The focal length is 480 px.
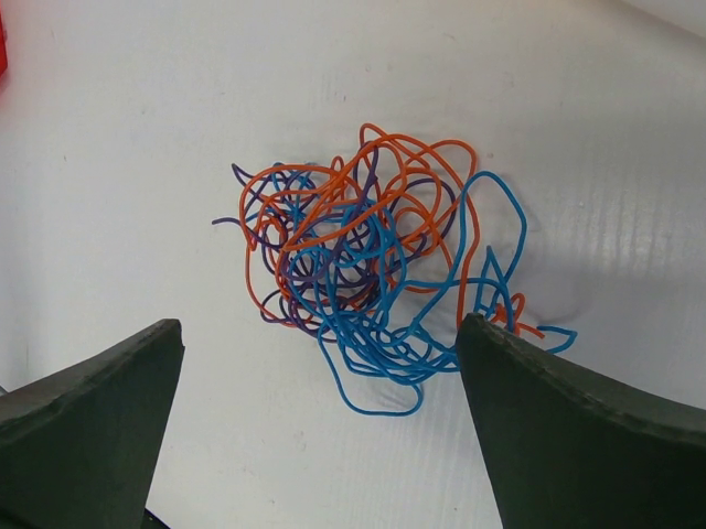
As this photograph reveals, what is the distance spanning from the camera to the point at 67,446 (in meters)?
0.079

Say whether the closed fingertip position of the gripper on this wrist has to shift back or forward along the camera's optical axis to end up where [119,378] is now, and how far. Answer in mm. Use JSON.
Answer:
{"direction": "back", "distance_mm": 50}

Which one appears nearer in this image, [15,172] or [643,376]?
[643,376]

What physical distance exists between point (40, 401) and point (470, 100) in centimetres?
18.5

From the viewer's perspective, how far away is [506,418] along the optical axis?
0.112m

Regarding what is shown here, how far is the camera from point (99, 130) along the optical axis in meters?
0.376

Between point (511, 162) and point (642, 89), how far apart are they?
0.048 meters

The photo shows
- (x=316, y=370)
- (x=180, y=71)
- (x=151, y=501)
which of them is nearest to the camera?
(x=316, y=370)

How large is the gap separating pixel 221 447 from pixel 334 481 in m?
0.093

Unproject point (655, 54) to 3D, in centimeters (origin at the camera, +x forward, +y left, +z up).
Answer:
(16.5, -10.1, 7.1)

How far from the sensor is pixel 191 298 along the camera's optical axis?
1.030 feet

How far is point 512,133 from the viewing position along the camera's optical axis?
19.3 centimetres

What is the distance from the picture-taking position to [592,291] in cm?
17.9

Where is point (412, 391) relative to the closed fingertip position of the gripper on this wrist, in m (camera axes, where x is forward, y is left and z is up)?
(0.074, -0.039, -0.042)

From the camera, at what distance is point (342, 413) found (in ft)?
0.806

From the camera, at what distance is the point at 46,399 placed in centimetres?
7.9

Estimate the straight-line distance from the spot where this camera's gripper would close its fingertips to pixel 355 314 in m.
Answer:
0.074

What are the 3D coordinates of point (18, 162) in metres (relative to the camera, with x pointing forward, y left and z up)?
(0.478, 0.357, 0.109)

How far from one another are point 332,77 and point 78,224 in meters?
0.291

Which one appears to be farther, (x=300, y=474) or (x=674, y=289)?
(x=300, y=474)

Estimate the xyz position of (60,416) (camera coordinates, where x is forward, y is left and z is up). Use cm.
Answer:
(7.6, 5.0, -2.6)

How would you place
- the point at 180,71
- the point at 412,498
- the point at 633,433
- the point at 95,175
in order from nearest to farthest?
the point at 633,433, the point at 412,498, the point at 180,71, the point at 95,175

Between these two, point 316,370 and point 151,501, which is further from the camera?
point 151,501

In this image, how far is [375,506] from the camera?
9.29 inches

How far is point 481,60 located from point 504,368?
0.456 ft

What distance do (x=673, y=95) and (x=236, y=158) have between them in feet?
0.705

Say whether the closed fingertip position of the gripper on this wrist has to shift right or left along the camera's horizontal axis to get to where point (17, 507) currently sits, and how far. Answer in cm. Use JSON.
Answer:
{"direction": "left", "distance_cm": 3.7}
